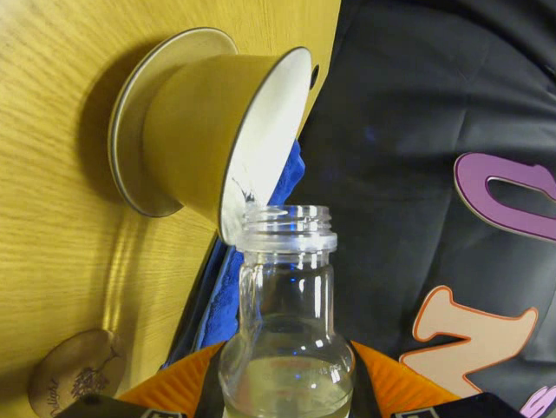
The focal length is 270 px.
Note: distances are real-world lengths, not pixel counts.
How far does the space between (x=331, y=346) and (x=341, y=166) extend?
19.75 inches

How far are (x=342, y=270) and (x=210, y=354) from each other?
401 mm

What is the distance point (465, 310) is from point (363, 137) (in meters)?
0.49

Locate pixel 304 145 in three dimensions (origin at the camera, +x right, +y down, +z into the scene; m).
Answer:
(0.062, -0.173, 0.613)

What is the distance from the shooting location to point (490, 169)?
17.41 inches

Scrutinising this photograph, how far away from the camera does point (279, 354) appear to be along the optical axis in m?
0.09

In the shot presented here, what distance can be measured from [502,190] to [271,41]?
597 mm

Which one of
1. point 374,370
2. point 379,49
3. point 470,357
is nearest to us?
point 374,370

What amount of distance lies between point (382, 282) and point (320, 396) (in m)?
0.42

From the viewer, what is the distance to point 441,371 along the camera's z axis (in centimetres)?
35.2

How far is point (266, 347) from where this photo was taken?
0.301 feet

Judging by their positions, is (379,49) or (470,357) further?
(379,49)

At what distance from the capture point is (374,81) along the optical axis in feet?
1.74

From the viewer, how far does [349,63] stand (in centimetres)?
54.1

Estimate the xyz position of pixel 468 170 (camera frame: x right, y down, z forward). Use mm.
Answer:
(424, -113, 463)

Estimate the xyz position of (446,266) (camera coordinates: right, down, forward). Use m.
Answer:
(0.336, 0.121, 0.431)

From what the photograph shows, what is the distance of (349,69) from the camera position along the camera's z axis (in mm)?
545

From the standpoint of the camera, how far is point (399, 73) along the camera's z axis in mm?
498

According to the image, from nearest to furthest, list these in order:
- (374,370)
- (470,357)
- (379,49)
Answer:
(374,370) < (470,357) < (379,49)

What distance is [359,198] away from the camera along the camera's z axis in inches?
20.43

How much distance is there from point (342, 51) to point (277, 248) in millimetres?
676

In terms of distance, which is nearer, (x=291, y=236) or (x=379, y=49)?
(x=291, y=236)

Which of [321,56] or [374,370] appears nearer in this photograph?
[374,370]
